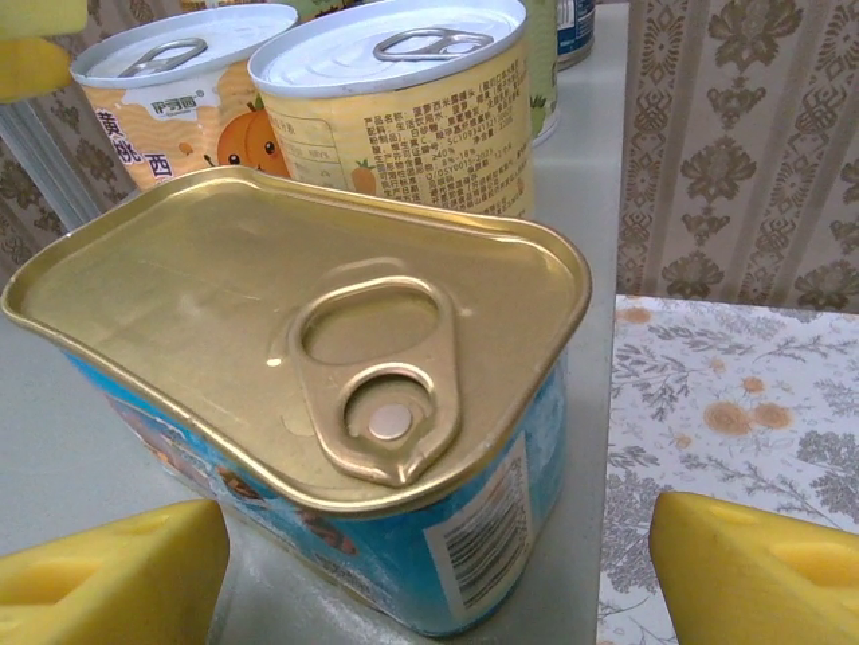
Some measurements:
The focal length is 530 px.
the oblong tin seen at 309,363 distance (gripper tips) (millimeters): 44
